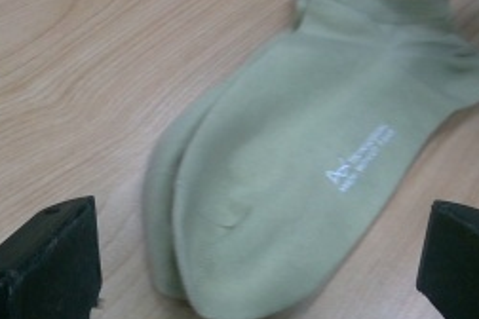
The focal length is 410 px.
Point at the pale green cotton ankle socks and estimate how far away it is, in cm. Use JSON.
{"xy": [303, 160], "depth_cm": 16.4}
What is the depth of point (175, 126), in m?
0.167
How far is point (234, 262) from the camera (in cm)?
14.1
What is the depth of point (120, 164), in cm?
15.9
